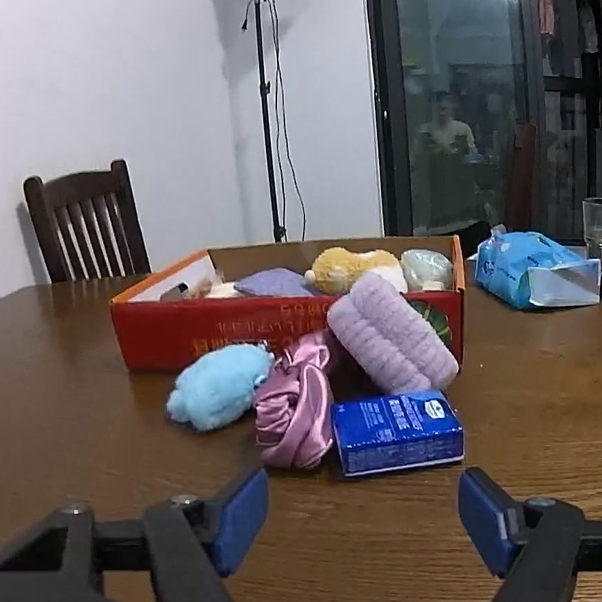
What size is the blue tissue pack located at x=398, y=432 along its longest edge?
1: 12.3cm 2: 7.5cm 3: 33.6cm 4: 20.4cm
2
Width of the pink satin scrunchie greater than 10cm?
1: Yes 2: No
2
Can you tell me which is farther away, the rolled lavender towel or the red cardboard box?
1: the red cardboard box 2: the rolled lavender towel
1
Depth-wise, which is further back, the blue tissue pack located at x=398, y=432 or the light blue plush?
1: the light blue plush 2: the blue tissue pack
1
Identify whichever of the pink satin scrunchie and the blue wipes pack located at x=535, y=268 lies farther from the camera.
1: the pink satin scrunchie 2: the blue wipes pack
2
